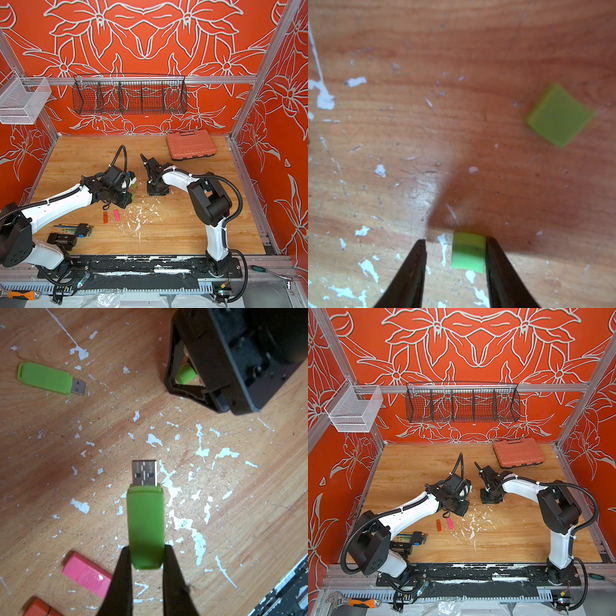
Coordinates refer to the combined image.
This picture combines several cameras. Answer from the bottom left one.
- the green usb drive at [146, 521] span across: 0.7 inches.
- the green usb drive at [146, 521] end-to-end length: 2.0 inches.
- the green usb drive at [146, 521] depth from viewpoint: 3.3 inches.
